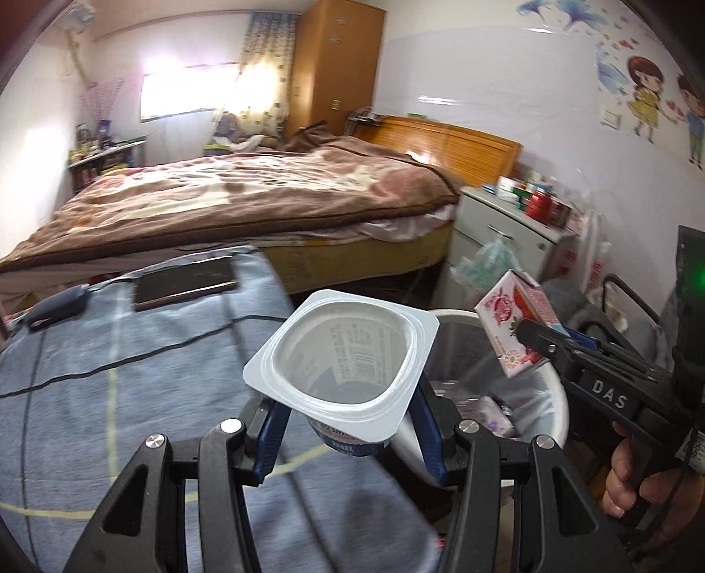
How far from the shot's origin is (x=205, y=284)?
0.325m

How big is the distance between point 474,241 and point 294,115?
2.023 metres

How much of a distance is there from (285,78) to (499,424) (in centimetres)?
290.3

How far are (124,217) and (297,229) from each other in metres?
0.602

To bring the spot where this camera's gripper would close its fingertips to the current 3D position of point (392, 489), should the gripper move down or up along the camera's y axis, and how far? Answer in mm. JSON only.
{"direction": "down", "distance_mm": 109}

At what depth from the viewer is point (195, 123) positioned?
1838mm

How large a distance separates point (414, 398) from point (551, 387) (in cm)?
28.9

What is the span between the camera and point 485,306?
0.197m

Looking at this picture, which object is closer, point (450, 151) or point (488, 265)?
point (488, 265)

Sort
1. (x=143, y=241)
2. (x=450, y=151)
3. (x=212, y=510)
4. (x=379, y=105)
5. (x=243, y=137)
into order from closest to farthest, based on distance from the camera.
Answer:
(x=212, y=510) → (x=143, y=241) → (x=450, y=151) → (x=379, y=105) → (x=243, y=137)

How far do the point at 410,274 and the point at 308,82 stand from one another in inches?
71.04

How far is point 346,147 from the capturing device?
61.13 inches

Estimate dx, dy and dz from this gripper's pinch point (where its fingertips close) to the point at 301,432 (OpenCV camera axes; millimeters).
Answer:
(-37, 65, 65)

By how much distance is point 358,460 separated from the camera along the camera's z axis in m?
0.185

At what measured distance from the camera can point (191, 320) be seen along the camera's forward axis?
0.272 m

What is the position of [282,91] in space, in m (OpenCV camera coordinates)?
(-0.635, -2.032, 1.944)

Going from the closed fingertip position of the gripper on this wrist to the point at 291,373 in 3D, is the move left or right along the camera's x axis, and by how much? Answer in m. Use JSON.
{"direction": "left", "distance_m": 0.023}

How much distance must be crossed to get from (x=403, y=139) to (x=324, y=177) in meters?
0.728

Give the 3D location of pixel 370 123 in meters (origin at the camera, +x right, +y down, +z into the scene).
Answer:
(0.156, -1.318, 1.654)

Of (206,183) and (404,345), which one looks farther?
(206,183)

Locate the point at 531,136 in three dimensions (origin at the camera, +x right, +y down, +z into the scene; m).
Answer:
(0.858, -0.788, 0.876)

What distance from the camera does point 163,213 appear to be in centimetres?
66.3

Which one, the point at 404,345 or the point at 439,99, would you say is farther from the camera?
the point at 439,99

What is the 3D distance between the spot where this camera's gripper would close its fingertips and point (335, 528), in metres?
0.117

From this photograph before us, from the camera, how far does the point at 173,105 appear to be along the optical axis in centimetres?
161.0

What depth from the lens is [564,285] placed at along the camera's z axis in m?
0.601

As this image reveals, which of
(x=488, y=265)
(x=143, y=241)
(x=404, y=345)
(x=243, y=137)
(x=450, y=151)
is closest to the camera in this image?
(x=404, y=345)
